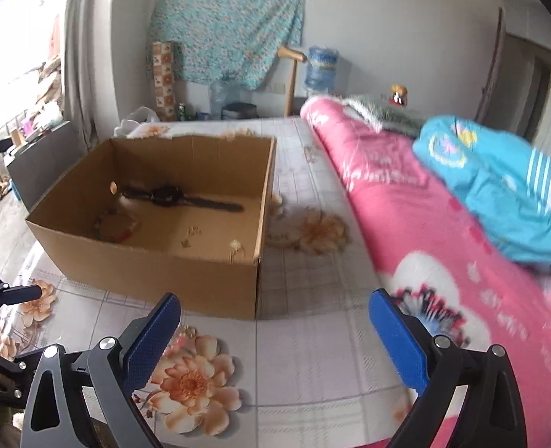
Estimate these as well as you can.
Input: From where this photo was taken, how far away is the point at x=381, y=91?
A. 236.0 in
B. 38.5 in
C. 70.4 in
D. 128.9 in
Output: C
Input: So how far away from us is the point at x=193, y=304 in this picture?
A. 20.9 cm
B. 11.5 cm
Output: A
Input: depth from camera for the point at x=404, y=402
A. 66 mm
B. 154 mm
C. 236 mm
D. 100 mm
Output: B
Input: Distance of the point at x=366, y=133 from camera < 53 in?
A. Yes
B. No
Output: A
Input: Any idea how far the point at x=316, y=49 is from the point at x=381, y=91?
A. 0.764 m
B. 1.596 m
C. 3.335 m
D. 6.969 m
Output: A
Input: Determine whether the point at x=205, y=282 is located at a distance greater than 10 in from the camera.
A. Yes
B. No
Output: B
